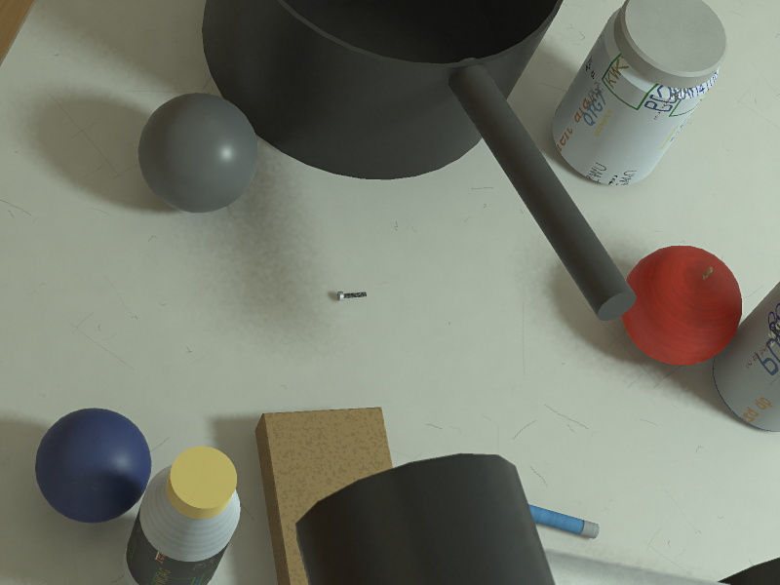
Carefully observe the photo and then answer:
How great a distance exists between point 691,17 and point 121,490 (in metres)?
0.426

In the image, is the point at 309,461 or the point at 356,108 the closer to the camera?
the point at 309,461

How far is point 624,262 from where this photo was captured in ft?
3.243

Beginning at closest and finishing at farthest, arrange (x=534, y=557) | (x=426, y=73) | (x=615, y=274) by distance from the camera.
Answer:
1. (x=534, y=557)
2. (x=615, y=274)
3. (x=426, y=73)

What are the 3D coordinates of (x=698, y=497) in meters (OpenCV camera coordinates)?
(0.174, 0.116, 0.920)

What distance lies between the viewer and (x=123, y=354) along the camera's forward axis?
0.872m

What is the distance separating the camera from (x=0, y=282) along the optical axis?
875 millimetres

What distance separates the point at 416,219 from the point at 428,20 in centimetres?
15.0

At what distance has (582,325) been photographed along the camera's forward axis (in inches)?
37.72

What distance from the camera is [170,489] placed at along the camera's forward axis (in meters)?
0.724

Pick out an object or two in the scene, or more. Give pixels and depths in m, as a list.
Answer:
- ball [93,465]: 0.779 m
- jar [639,88]: 0.930 m

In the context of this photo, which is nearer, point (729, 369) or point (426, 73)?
point (426, 73)

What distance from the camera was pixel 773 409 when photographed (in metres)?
0.929

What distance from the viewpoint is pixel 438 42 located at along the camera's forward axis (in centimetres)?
103.1

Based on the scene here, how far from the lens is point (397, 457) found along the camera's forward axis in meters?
0.884

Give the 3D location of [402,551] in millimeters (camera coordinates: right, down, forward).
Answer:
(3, 73, 458)

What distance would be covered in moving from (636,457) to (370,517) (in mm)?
483

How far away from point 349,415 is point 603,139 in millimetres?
244
